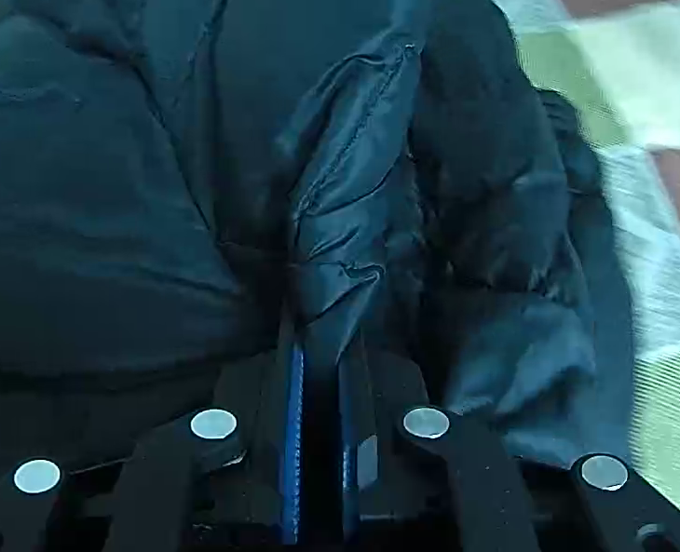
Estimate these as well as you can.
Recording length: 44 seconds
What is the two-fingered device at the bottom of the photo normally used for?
Grasping and holding objects

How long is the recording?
The recording is 44 seconds long.

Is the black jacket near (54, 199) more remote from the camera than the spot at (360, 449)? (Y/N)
Y.

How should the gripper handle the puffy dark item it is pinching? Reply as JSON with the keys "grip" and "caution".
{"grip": "Pinch a fold of the fabric firmly but gently", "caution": "Lift slowly so the fabric doesn't slip, snag or tear"}

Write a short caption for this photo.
Gripper pinching a fold of dark puffy fabric

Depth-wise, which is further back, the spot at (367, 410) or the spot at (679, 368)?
The spot at (679, 368).

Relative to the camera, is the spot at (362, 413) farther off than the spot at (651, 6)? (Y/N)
N.

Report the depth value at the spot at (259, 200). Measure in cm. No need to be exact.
13 cm.

